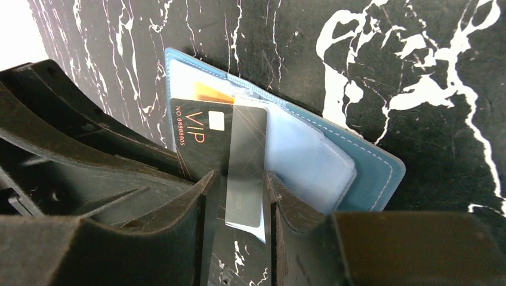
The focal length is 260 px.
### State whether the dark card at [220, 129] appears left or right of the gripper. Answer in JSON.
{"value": "left"}

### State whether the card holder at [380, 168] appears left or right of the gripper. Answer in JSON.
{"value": "right"}

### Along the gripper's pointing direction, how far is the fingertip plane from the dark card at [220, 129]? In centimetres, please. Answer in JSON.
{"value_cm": 2.2}

